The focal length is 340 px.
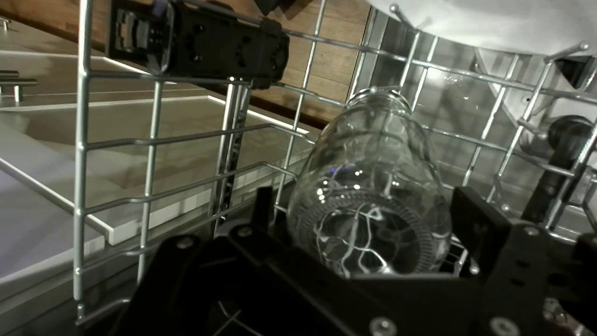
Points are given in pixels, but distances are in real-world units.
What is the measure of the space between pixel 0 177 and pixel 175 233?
18.9 cm

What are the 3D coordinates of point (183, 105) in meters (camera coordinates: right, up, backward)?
(-0.265, 0.144, -0.777)

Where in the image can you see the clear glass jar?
(368,163)

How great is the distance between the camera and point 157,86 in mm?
210

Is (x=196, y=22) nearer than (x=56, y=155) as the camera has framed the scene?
Yes

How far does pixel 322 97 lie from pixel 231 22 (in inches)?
3.99

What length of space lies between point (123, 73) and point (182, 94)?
28.34 inches

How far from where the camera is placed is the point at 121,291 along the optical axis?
32.3 centimetres

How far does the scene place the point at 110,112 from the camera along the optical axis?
0.624 m

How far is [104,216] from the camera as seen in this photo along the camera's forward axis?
0.333 metres

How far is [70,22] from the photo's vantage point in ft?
3.921

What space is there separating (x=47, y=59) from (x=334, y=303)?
103.2cm

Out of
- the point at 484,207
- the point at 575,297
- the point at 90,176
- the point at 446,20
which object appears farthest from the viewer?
the point at 90,176

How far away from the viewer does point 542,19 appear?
0.693ft

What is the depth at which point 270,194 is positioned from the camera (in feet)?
0.490

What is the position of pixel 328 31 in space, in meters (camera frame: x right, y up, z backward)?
(0.075, 0.370, -0.917)

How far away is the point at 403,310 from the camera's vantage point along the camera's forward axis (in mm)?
84

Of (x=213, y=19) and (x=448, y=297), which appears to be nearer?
(x=448, y=297)
